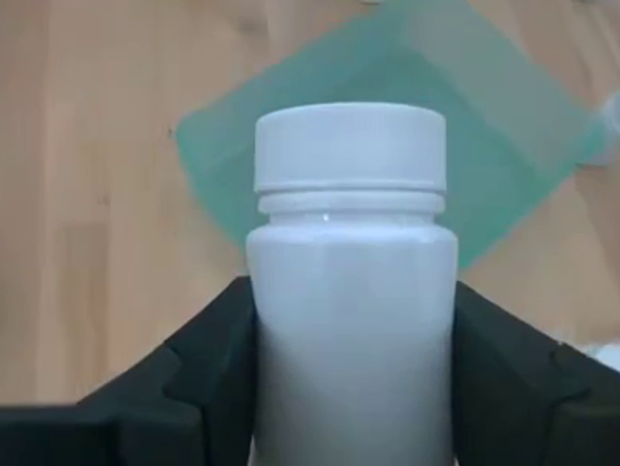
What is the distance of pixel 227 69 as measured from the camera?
17.41 inches

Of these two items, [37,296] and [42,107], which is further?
[42,107]

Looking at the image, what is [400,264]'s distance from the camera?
8.3 cm

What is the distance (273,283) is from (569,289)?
0.39 m

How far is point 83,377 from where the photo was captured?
0.33 metres

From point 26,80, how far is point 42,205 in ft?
0.38

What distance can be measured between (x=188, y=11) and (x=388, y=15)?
0.18m

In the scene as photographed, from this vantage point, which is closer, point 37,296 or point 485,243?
point 37,296

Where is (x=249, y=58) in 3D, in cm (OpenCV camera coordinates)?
(-5.3, -15.2, 45.0)

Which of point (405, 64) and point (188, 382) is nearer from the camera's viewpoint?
point (188, 382)

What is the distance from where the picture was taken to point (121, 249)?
36.9 centimetres

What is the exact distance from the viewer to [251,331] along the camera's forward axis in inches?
3.49

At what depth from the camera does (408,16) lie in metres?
0.42

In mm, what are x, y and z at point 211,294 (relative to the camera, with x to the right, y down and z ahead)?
(-70, 44, 367)

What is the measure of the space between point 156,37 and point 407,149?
0.42m

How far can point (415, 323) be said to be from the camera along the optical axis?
84 millimetres

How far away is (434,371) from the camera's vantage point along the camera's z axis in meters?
0.09
